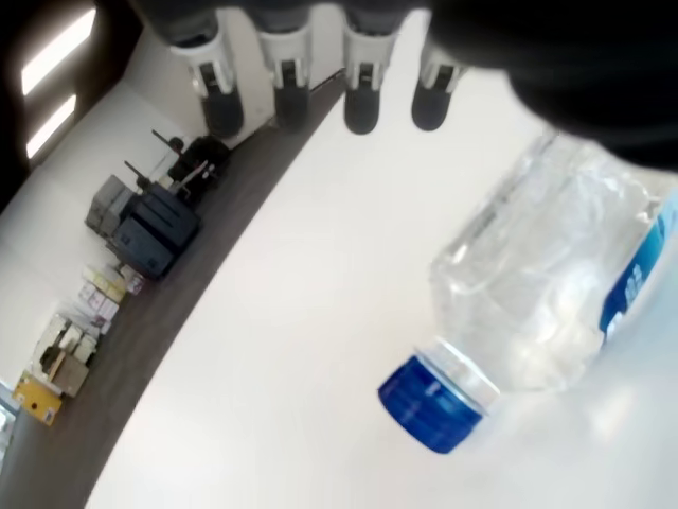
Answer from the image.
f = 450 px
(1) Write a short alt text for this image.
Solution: Tilted wrist-camera view of black and grey robotic fingers above a capped clear bottle on a white tabletop.
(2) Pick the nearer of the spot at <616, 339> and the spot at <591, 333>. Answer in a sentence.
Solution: The spot at <591, 333> sits closer.
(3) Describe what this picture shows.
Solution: A clear plastic bottle with a blue cap lies on a white surface beneath dark gripper fingers, with black cases, boxes and ceiling lights in the room behind.
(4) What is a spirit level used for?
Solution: It is used to check whether a surface is perfectly horizontal or vertical.
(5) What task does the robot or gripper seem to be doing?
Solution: It seems to be reaching for an item lying on a white surface, perhaps to pick it up.
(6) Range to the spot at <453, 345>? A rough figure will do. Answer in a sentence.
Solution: The camera is 12cm from the spot at <453, 345>.
